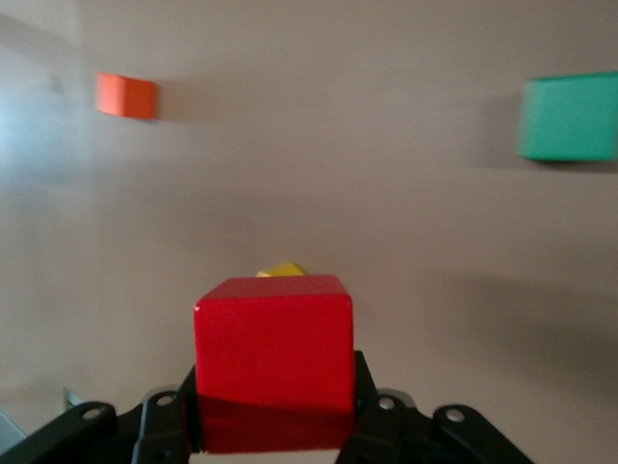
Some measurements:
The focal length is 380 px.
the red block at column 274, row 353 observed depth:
0.113 metres
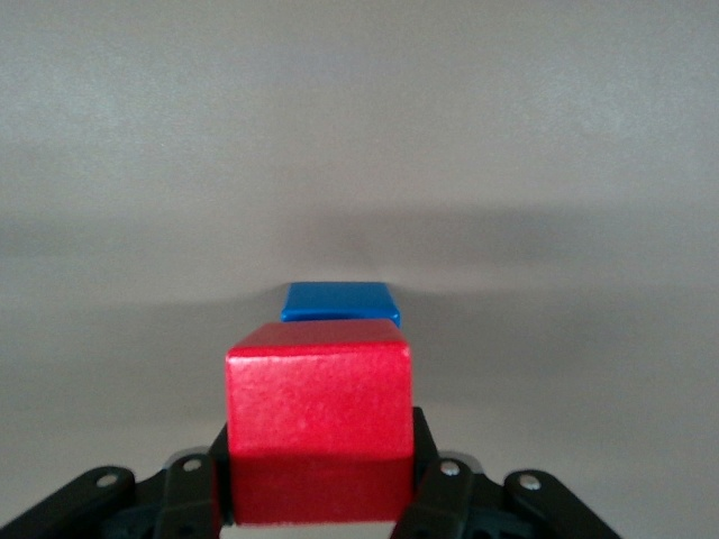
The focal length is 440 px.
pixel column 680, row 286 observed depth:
0.234 metres
